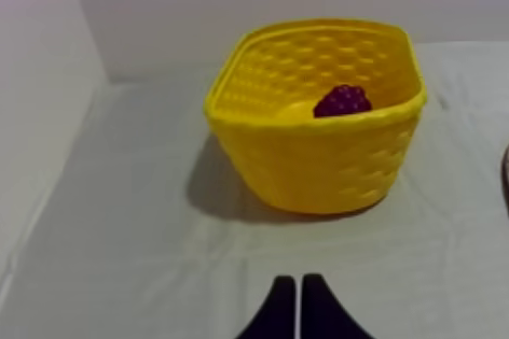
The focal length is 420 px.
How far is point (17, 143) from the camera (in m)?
0.436
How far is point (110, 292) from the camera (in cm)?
36.3
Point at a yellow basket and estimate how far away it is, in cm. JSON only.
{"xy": [318, 164], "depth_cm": 33.4}
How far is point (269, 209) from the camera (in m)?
0.413
